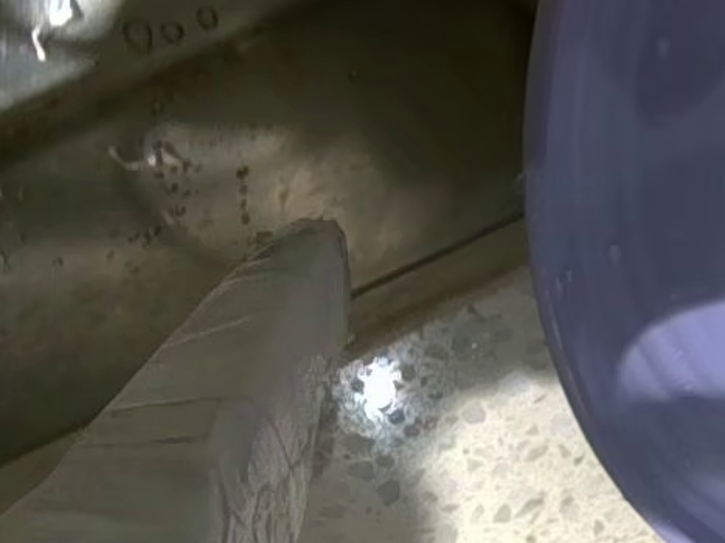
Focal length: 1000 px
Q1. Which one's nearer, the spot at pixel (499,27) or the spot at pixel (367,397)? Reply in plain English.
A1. It's the spot at pixel (367,397).

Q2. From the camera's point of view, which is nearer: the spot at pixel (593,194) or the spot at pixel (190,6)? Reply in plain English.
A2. It's the spot at pixel (593,194).

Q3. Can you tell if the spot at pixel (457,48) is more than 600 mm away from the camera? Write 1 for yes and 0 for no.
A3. 0

